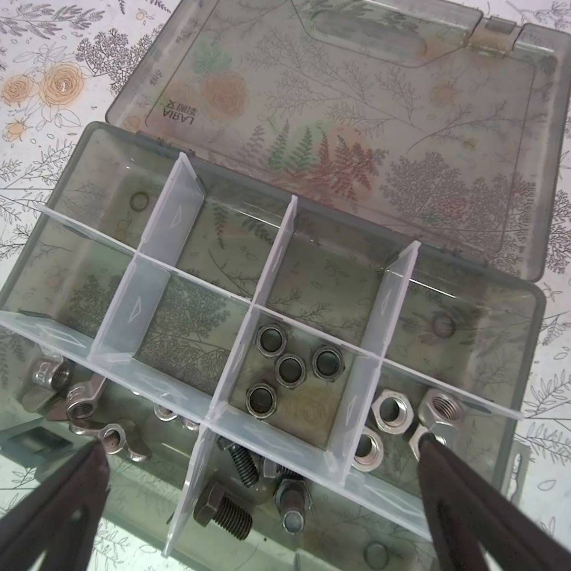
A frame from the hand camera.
Operator: Say the depth of the lid. Measure in cm.
Robot: 25.6 centimeters
Operator: Say the depth of the pale divider near (193, 482). Measure in cm.
Robot: 17.7 centimeters
Operator: Give the up/down error between the gripper's forward axis and the pale divider near (193, 482), measured in the wrist camera view. Measure in cm.
Robot: down by 8.5 centimeters
Operator: My fingers vs the lid: how far apart, left to right (cm)?
Robot: right by 10.2 centimeters
Operator: Need the left-right offset of the pale divider near (193, 482) wrt the fingertips. Measure in cm.
Robot: left by 3.9 centimeters
